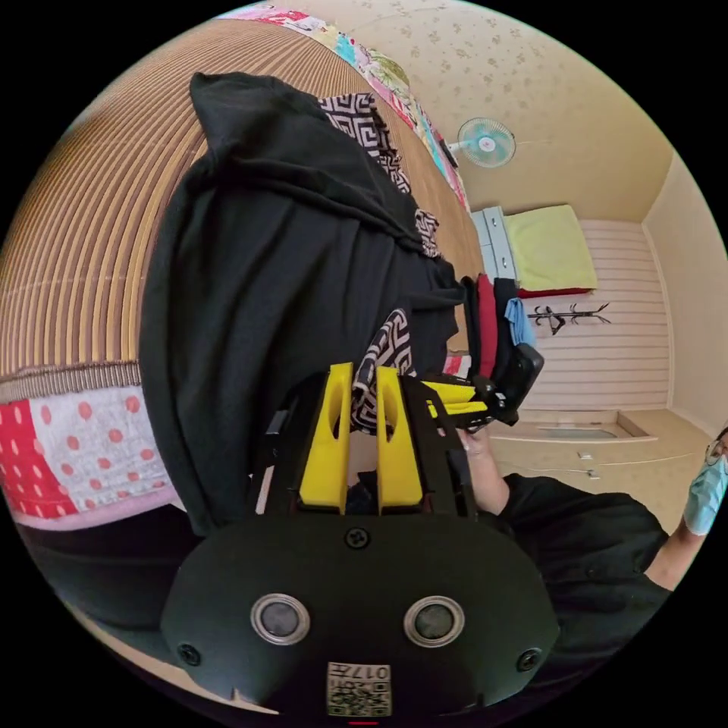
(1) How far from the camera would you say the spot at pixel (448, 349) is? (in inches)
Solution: Close to 20.5 inches.
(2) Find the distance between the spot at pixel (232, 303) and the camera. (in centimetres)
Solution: The depth is 12.1 centimetres.
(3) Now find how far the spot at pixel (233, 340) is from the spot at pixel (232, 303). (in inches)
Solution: I'd say 1.0 inches.
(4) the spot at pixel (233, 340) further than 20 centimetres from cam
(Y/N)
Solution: N
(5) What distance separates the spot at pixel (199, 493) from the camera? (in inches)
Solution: 4.3 inches or so.
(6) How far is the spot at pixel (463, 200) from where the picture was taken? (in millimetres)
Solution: Around 1142 millimetres.
